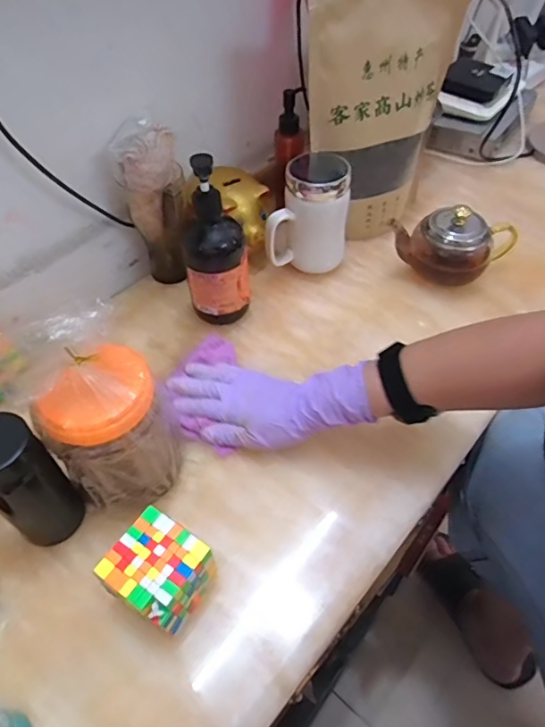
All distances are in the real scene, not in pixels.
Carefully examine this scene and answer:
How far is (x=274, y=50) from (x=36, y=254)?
421 millimetres

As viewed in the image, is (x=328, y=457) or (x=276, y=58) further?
(x=276, y=58)

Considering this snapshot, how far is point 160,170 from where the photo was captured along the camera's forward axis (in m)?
0.533

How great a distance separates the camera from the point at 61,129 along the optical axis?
509mm

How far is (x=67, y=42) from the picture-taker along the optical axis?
0.499 m

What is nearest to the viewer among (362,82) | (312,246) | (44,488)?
(44,488)

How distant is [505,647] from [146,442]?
655 millimetres

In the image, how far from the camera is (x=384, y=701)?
29.59 inches

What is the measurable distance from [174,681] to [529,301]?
1.896ft

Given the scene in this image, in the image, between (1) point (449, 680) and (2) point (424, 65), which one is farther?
(1) point (449, 680)

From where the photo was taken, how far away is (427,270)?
0.632m

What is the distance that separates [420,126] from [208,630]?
616 millimetres

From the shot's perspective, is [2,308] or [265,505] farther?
[2,308]

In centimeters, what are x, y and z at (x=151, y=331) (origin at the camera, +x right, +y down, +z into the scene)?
(-14.8, -3.9, 60.8)

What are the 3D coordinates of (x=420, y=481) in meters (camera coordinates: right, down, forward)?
(0.143, 0.114, 0.479)

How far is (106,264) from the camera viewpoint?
0.639 meters

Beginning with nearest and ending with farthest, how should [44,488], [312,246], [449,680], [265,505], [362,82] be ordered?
1. [44,488]
2. [265,505]
3. [362,82]
4. [312,246]
5. [449,680]

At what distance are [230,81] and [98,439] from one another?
0.561m

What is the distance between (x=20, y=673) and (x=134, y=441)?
0.200m

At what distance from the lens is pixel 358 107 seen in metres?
0.577

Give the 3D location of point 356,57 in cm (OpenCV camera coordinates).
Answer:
(9.3, -33.6, 54.5)

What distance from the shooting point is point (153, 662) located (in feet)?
1.268

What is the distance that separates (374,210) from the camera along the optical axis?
68.5 centimetres
